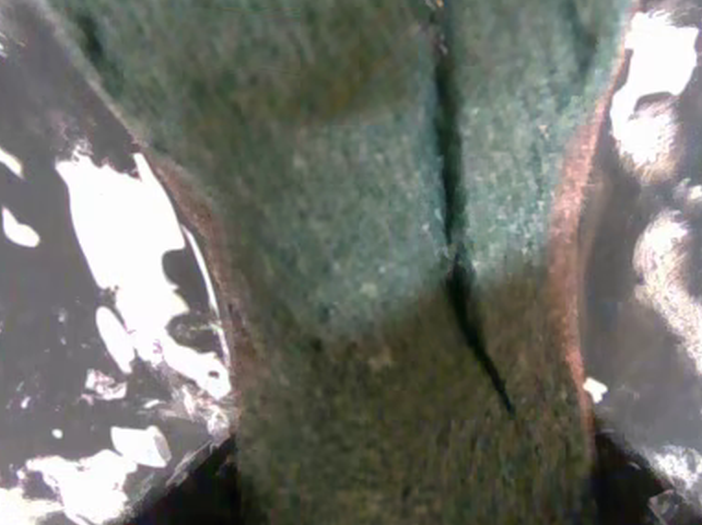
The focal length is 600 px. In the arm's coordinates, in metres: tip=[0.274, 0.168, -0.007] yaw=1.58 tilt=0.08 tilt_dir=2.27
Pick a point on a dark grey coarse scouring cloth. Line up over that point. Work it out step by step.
Dark grey coarse scouring cloth: at (367, 131)
Going straight down, the gripper lands at: (413, 427)
Gap right in the image ~ -0.006 m
Gap up in the image ~ 0.052 m
Image right, in the arm's axes = (cos(yaw), sin(yaw)) = (cos(1.58), sin(1.58)) = (-0.009, 1.000)
Image up, in the arm's axes = (-sin(yaw), cos(yaw)) = (-1.000, -0.009)
Move = gap right * image right + gap up * image up = -0.006 * (-0.009, 1.000) + 0.052 * (-1.000, -0.009) = (-0.052, -0.006) m
Target = tip + move = (0.274, 0.168) + (-0.052, -0.006) = (0.222, 0.162) m
Distance to move = sqrt((-0.052)**2 + (-0.006)**2) = 0.052 m
Lined up before moving (within 0.02 m)? 0.052 >= 0.02, so no
